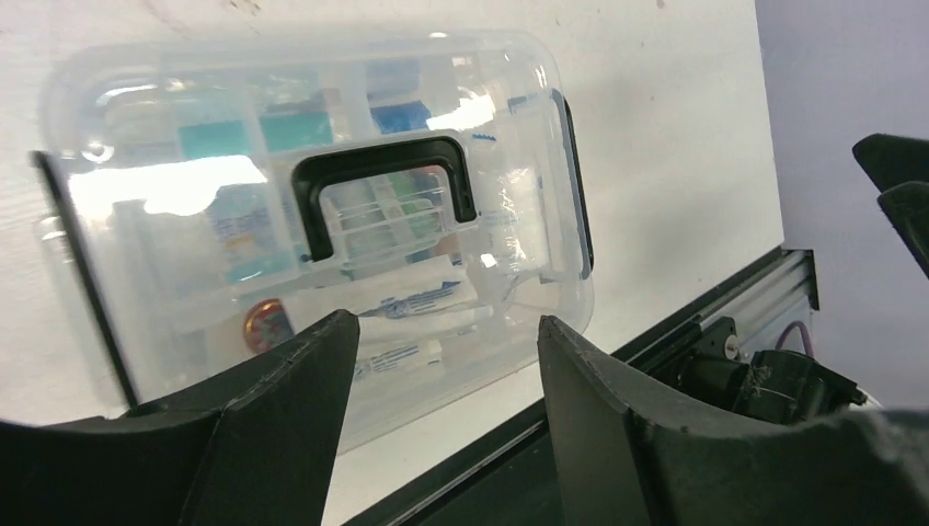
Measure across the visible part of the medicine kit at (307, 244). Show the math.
True size ≈ 29.3 cm
Opposite edges: (45, 254), (589, 234)
Apparent size = sqrt((589 - 45)^2 + (254 - 234)^2) = 544 px
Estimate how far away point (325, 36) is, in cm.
31.0
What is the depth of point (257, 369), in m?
0.095
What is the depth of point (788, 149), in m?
0.632
